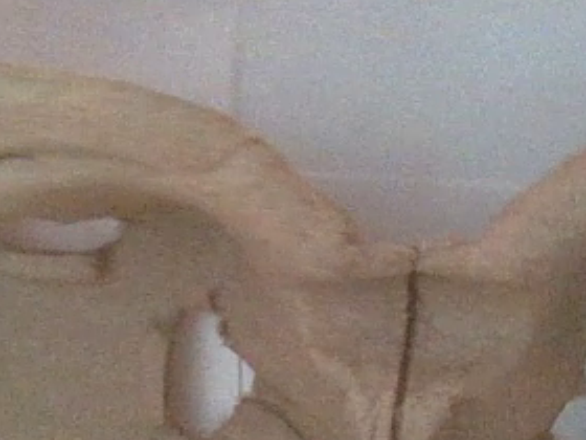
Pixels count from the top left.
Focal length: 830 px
is the spot at (520,99) closer than 200 millimetres to the camera
True or false? True.
How long would a straight line from the spot at (484,74) to the spot at (350,7) be? Roughly 23 millimetres.
What is the distance between the camera and the spot at (281,107)? Roughly 132 millimetres.
What is the true 3D distance from the spot at (440,49) to the spot at (584,30)? Roughly 21 millimetres.
Tell me the distance from the camera to the spot at (584,30). Roughly 121 millimetres.
what is distance between the spot at (281,107) and the spot at (513,156) Roughly 37 millimetres.
Checking: how far is the spot at (513,156) from my camera right now? Roughly 128 millimetres.
Depth to the spot at (350,7), please. Roughly 126 millimetres.
